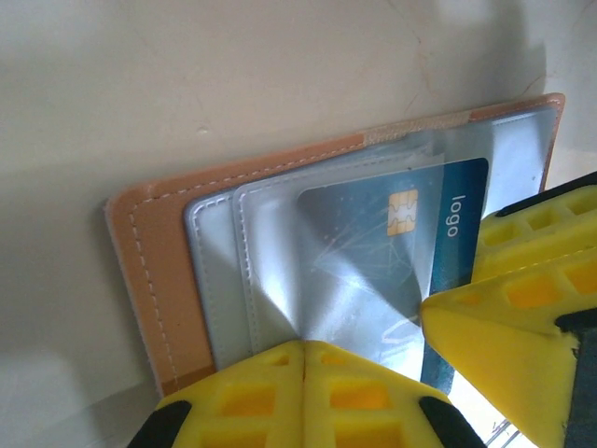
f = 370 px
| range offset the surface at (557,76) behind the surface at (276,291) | 5.6 cm |
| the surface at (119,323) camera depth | 7.3 cm |
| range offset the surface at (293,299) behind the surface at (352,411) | 2.6 cm |
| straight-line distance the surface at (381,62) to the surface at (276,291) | 6.1 cm |
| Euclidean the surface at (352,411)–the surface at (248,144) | 5.4 cm |
